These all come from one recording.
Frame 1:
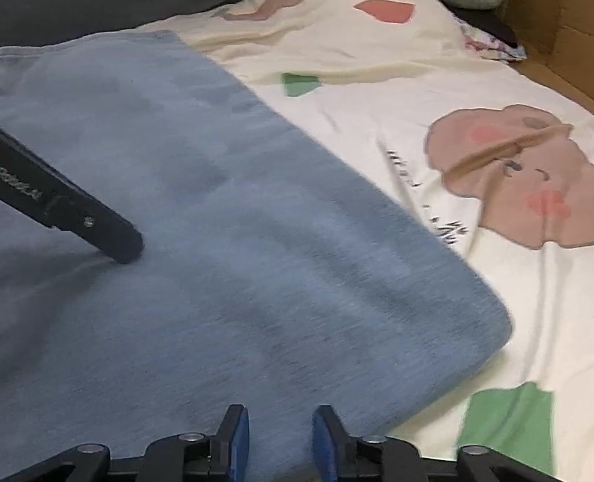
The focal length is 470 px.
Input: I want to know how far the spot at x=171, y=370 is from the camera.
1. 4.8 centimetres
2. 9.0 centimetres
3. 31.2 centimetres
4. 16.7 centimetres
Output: 4.
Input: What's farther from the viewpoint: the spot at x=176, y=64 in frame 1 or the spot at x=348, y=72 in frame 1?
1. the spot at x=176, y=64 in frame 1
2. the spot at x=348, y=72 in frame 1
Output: 2.
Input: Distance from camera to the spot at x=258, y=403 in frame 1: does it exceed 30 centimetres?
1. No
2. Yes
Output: 1.
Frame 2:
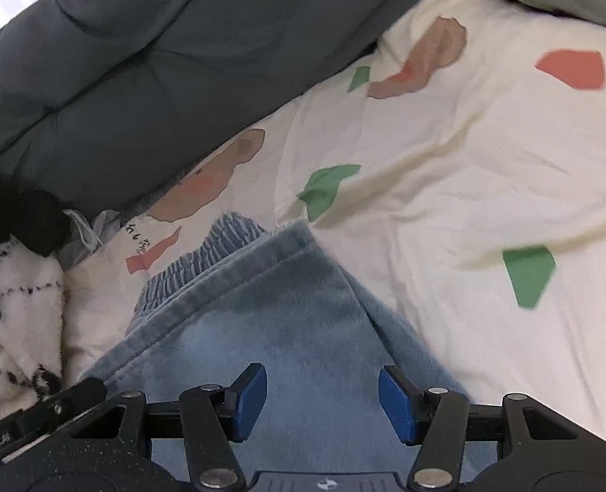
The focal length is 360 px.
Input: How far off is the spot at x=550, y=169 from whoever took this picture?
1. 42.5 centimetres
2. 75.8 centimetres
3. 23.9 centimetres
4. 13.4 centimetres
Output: 3.
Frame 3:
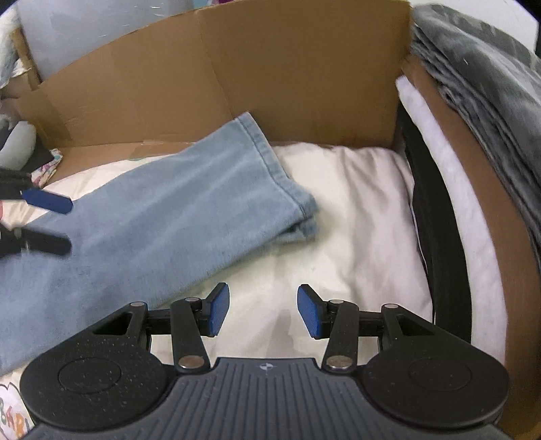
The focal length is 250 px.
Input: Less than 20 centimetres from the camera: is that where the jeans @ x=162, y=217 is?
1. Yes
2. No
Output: 2.
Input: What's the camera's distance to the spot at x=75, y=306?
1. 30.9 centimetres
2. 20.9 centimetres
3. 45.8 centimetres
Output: 2.
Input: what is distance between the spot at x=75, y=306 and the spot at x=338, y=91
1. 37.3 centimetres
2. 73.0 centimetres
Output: 1.
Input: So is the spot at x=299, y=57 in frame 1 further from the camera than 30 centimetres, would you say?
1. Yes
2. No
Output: 1.
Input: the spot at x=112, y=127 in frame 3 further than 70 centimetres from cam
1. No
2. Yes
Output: 1.
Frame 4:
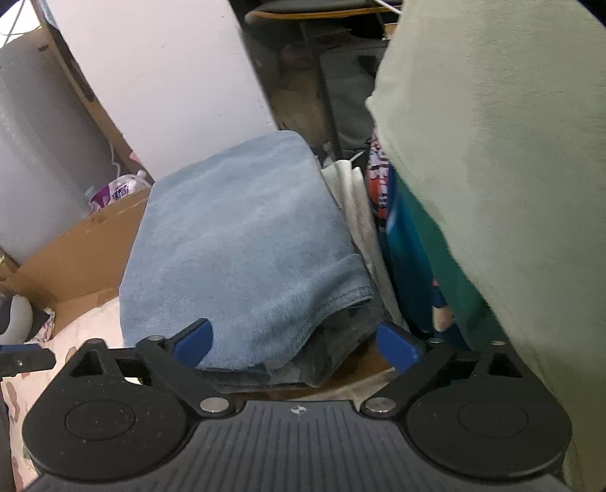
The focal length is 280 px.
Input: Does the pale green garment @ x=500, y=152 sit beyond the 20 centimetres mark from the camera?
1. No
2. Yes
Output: 1.
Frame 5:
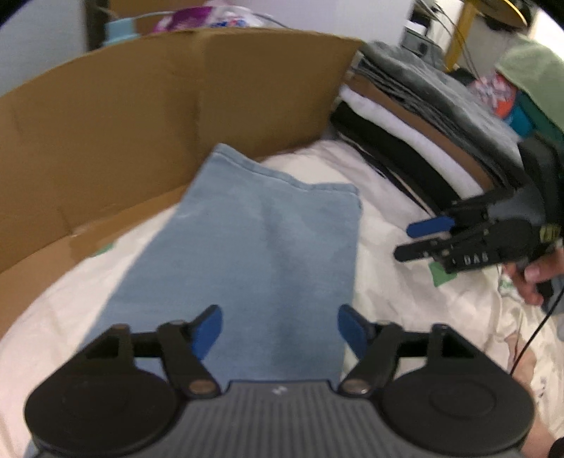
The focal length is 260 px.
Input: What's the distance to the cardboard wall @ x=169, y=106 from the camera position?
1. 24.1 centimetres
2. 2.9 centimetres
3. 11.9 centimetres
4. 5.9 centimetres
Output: 1.
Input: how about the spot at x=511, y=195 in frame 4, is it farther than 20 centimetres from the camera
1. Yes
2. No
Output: 2.
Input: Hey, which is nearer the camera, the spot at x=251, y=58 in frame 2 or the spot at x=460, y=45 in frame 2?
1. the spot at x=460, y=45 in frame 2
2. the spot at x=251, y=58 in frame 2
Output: 1.
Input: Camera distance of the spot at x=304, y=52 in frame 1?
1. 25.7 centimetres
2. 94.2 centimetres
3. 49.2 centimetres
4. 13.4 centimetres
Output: 3.
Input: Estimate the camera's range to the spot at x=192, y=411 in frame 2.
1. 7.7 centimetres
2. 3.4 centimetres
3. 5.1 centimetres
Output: 1.
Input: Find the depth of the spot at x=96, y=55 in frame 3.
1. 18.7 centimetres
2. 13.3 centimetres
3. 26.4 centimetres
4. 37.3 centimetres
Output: 3.
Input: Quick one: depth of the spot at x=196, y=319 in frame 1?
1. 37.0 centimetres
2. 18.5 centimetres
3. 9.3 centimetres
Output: 2.
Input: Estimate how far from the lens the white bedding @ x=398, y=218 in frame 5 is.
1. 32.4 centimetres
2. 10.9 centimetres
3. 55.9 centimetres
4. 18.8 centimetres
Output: 1.
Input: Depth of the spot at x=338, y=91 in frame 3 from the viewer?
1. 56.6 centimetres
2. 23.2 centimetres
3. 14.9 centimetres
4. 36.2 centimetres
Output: 2.
